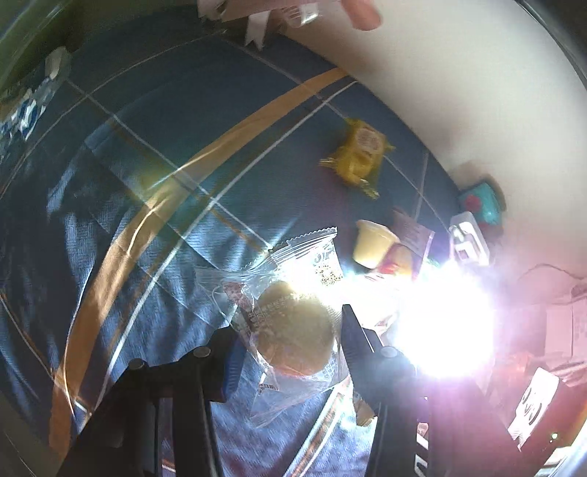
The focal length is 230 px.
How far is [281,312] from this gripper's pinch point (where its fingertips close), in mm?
24

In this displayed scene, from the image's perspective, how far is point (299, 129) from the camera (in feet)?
0.787

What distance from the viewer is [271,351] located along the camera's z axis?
0.330 ft

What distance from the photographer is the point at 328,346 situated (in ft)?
0.340

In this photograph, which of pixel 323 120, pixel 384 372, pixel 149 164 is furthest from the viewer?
pixel 323 120

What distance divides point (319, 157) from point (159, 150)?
17.0 cm

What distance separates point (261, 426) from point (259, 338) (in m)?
0.114

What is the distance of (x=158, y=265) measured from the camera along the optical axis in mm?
149

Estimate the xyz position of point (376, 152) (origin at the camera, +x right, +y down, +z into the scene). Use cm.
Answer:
(9.7, -11.2, 23.1)

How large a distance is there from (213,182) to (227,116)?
0.085 metres

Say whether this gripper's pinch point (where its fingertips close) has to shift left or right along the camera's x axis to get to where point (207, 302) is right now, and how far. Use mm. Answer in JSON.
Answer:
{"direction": "left", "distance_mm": 64}

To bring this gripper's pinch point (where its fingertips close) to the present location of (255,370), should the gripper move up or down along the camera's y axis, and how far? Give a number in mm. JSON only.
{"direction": "down", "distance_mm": 61}

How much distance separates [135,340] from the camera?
129 mm

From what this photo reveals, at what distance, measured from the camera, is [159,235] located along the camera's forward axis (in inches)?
6.06

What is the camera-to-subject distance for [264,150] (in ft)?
0.693

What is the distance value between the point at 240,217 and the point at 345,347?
13.5cm

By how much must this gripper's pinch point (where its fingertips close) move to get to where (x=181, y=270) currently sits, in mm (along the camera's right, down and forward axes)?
(-84, -19, 26)

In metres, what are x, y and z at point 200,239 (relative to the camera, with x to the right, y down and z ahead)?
(-0.072, -0.009, 0.168)

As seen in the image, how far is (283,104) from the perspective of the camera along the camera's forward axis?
0.239 m

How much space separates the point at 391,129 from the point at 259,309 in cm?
39.1

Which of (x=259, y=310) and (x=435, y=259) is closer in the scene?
(x=259, y=310)

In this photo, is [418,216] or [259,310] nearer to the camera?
[259,310]

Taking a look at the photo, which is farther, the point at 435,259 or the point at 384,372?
the point at 435,259

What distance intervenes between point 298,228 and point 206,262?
8.9 centimetres

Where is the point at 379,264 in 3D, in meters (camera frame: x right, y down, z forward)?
(0.086, 0.014, 0.212)

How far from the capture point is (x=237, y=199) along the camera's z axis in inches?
7.44

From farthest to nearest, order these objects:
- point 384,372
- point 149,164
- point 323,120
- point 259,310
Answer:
point 323,120, point 149,164, point 259,310, point 384,372
